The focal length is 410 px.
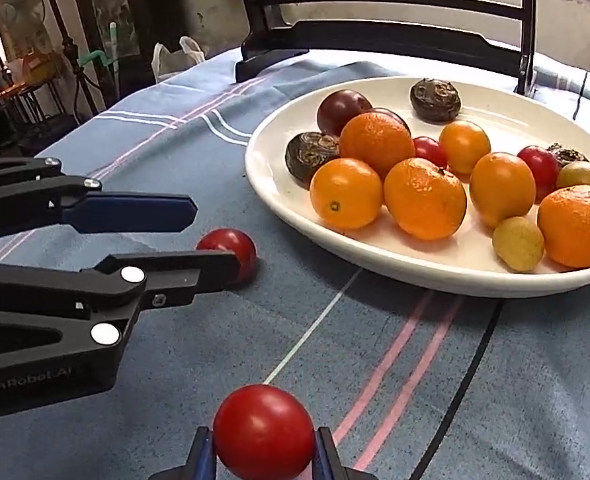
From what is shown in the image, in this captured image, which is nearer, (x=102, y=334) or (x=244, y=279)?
(x=102, y=334)

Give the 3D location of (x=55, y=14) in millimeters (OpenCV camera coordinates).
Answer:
(-1215, -1317, 1689)

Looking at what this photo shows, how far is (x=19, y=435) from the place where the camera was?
0.144 meters

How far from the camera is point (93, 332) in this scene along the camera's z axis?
0.292 feet

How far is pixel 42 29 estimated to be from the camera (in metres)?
1.833

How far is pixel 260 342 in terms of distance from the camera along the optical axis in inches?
7.00

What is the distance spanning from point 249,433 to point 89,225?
107 mm

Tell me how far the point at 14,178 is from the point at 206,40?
1608mm

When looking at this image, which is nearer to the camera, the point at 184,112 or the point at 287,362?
the point at 287,362

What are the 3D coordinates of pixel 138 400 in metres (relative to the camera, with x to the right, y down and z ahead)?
(-0.069, 0.068, 0.158)

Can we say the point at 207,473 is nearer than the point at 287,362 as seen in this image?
Yes

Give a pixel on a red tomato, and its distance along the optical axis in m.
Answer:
(264,443), 0.098 m

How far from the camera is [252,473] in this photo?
9.8cm

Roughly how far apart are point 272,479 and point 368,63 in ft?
1.583

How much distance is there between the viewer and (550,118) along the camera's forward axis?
0.897ft

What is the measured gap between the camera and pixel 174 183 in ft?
0.990

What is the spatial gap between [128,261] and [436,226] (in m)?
0.137

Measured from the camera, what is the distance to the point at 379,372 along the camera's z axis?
15.8 centimetres
